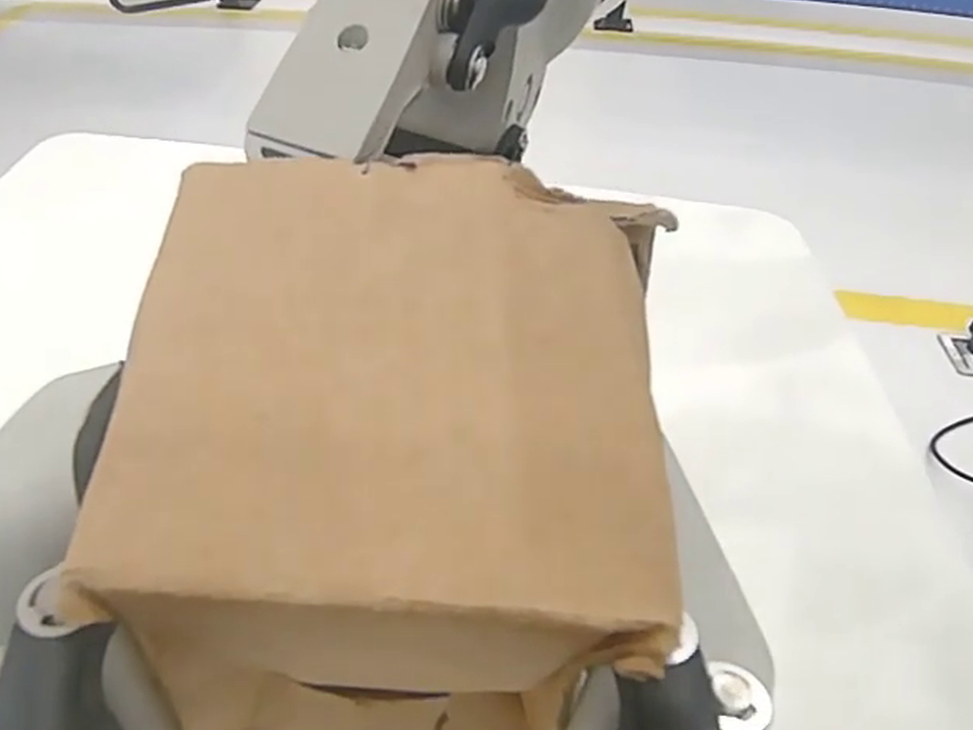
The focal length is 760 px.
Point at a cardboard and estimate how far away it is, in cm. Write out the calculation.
Location: (379, 500)
Edges: (103, 451), (671, 516)
Apparent size = √((671 - 103)² + (516 - 451)²) = 572 px
True size ≈ 6.9 cm
Depth = focal length × true size / apparent size = 760 × 6.9 / 572 = 9.2 cm
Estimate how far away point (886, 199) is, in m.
1.837
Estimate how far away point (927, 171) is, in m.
1.939
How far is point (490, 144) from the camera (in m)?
0.188
